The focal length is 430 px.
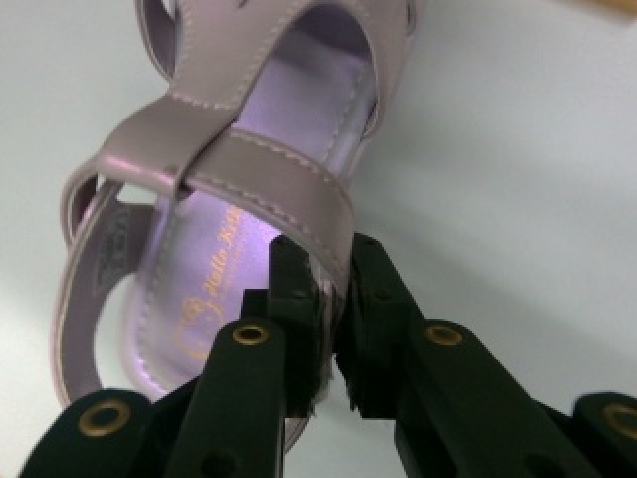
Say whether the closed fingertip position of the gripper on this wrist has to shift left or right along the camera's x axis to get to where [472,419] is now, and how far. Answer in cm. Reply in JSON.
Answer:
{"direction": "right", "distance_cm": 2.0}

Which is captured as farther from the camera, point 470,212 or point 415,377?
point 470,212

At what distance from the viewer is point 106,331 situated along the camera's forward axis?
0.546 ft

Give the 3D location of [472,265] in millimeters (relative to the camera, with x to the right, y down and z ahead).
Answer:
(54, 10, 159)

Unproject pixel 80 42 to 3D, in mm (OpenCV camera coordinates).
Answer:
(-107, -88, 185)

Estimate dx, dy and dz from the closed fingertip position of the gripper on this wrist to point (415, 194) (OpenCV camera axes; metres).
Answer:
(0.036, -0.023, 0.052)

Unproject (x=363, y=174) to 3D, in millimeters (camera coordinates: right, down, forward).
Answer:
(17, -25, 167)

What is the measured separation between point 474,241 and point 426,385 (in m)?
0.105

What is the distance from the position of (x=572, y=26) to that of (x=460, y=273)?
4.14 inches

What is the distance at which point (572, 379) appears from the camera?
151 mm

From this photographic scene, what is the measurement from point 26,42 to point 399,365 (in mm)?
216

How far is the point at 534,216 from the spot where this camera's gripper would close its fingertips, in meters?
0.092

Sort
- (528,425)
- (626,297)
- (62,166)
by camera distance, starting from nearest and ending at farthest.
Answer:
(528,425) → (626,297) → (62,166)

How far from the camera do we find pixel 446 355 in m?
0.068

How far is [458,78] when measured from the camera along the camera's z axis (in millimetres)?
171

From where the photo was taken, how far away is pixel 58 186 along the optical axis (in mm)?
173

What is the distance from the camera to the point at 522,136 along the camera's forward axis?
6.53 inches

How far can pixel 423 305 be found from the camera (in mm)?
157

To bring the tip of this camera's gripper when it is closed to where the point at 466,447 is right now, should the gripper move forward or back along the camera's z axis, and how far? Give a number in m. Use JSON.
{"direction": "back", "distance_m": 0.060}

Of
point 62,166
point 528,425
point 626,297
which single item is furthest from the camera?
point 62,166

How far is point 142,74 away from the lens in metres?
0.180

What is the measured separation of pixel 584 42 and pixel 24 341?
0.246 meters

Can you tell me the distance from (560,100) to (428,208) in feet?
0.208

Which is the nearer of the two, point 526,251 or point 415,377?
point 415,377

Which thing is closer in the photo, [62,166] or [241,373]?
[241,373]

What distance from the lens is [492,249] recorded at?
159 mm

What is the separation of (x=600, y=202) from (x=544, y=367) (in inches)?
2.42
